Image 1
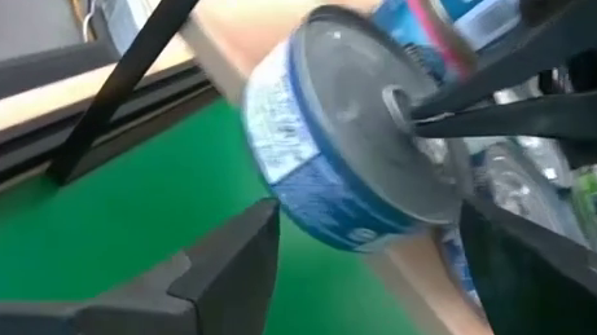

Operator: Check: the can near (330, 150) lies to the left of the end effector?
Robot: yes
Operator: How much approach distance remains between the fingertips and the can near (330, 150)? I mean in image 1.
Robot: About 14 millimeters along the axis.
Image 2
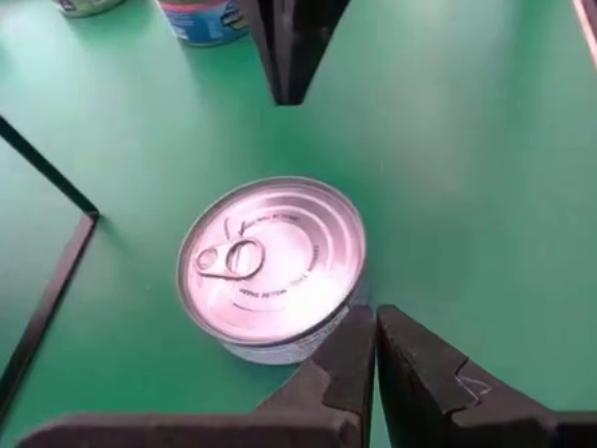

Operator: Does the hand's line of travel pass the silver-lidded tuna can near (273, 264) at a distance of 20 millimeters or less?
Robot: no
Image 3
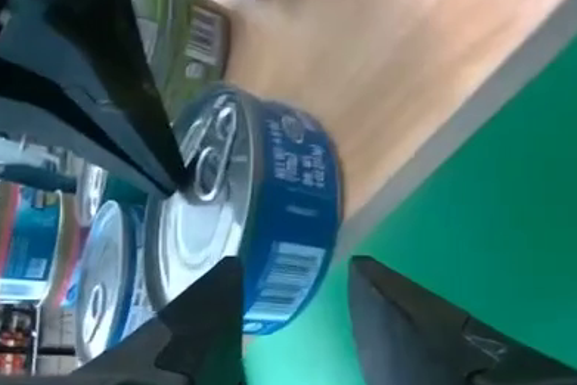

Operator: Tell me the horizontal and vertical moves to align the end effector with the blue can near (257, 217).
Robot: Correction is 9 millimeters left and 1 millimeter up.
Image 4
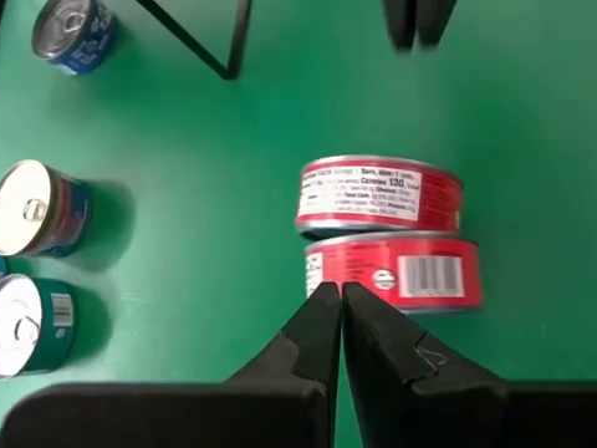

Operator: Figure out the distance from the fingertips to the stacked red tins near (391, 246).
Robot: Distance is 63 millimeters.
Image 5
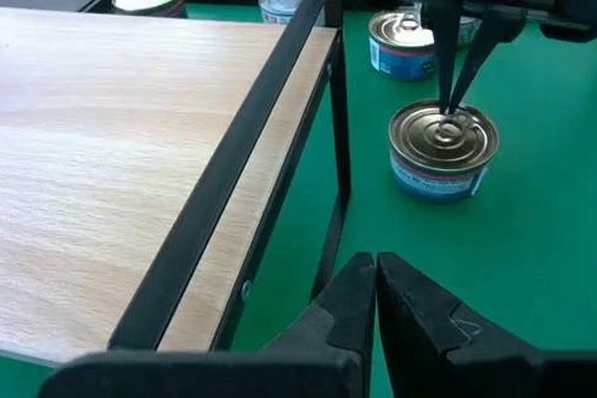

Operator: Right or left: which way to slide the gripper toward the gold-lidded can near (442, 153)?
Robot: right
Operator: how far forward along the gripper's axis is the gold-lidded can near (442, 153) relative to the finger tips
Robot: 210 millimeters from the fingertips.
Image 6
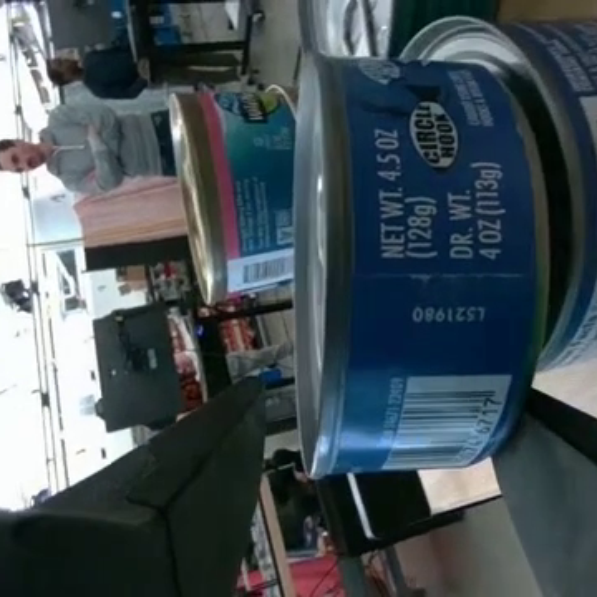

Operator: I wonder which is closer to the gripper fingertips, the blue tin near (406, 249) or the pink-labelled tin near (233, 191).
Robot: The blue tin is closer.
